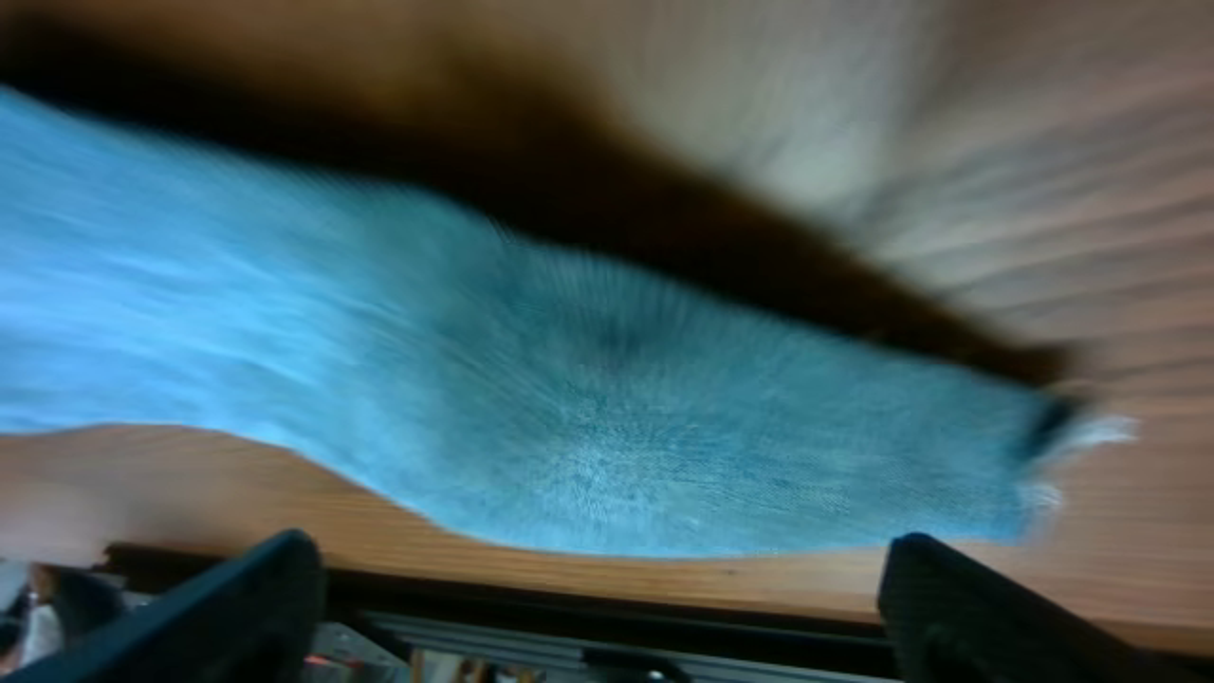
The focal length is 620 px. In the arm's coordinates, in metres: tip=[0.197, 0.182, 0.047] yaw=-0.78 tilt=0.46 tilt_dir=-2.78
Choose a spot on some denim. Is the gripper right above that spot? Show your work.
Denim: at (717, 389)
Spot straight below the gripper: (656, 311)
Offset right in the picture ≈ 0.016 m
Offset up in the picture ≈ -0.021 m
Picture right, in the arm's axes = (cos(yaw), sin(yaw)) = (cos(-0.78), sin(-0.78)) = (0.711, -0.703)
Picture up, in the arm's axes = (-sin(yaw), cos(yaw)) = (0.703, 0.711)
Move = offset right × picture right + offset up × picture up = 0.016 × (0.711, -0.703) + (-0.021) × (0.703, 0.711) = (-0.003, -0.026) m
Target = tip + move = (0.197, 0.182) + (-0.003, -0.026) = (0.194, 0.156) m
Length of the move = √((-0.003)² + (-0.026)²) = 0.026 m
Lined up (within 0.02 m)? 0.026 ≥ 0.02, so no
